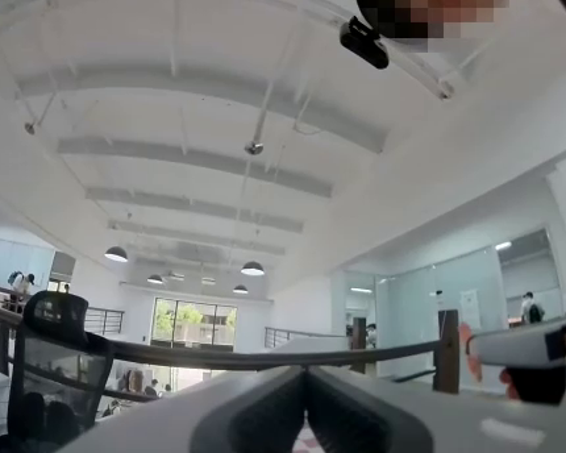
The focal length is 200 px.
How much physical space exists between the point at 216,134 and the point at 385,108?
2.330 meters

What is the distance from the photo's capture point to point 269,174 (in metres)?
3.587

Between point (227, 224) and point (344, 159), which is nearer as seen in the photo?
point (344, 159)

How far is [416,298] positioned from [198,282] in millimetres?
6035

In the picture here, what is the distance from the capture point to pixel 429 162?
76.18 inches

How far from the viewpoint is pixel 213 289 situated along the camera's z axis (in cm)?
595.3

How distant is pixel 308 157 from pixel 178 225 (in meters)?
3.941

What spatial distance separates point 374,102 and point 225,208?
357.6cm

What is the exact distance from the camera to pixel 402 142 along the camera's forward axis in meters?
2.405

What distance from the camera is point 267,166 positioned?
345.7 centimetres

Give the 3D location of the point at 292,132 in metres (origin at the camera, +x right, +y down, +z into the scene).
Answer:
(0.126, -1.349, 2.800)

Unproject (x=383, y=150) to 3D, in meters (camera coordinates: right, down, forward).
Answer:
(1.401, -1.129, 2.637)

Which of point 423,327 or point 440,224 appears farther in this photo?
point 423,327

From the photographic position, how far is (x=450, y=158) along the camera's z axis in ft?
5.488

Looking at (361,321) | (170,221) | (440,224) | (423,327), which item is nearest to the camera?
(440,224)

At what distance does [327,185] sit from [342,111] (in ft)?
5.288

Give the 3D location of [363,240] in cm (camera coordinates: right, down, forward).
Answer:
(120.1, 18.0, 281.6)

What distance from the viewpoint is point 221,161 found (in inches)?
133.44

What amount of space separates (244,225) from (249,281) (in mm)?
2316

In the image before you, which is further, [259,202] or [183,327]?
[183,327]

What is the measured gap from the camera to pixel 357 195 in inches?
125.23

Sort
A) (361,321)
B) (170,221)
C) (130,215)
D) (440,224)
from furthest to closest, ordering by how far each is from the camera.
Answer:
(170,221), (130,215), (361,321), (440,224)

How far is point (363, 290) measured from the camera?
4161mm
